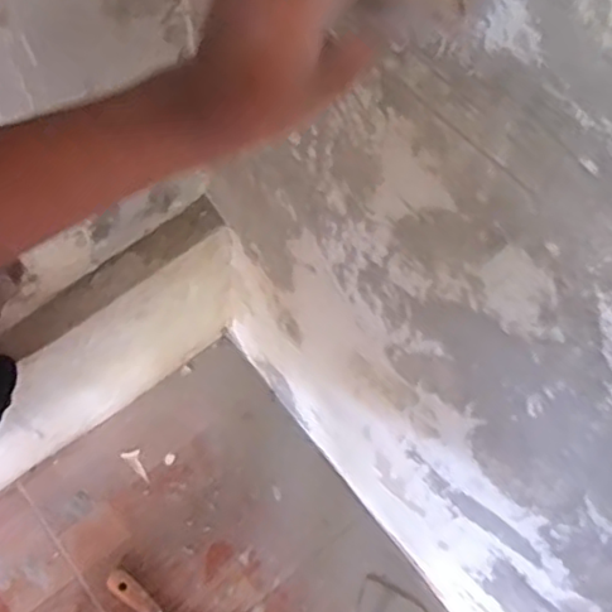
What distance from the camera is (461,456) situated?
65.3 centimetres

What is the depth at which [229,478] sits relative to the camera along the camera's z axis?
3.424 ft

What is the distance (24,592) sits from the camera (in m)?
0.971

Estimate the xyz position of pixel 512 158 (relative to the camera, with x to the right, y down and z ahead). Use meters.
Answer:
(0.100, -0.072, 0.377)

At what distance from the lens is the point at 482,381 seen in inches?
21.29

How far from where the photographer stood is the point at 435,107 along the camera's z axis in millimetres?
409

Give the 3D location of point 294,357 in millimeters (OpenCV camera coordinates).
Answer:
(-14, 62, 913)

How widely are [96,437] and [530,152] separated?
839mm

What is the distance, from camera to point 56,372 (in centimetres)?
81.9

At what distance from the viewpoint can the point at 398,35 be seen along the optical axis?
1.301ft

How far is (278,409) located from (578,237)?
0.743 m

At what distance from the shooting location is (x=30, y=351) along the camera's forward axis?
0.749 m

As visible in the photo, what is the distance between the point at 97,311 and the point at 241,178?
217 mm

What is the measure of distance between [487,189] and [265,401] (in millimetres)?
714

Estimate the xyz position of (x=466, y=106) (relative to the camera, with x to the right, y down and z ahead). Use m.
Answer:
(0.080, -0.100, 0.387)

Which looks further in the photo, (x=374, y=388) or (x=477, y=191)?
(x=374, y=388)

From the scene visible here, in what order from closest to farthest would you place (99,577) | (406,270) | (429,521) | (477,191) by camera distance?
(477,191) < (406,270) < (429,521) < (99,577)

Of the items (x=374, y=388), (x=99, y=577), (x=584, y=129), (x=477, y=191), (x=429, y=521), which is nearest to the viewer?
(x=584, y=129)

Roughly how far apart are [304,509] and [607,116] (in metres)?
0.810

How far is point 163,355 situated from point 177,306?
142mm

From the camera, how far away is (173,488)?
3.403 feet

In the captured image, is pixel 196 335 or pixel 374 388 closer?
pixel 374 388
